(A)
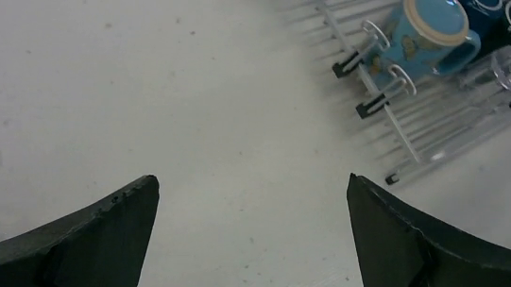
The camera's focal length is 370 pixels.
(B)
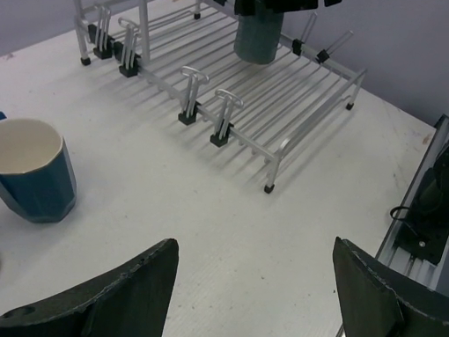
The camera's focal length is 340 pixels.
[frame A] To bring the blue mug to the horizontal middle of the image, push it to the left.
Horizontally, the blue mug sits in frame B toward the left.
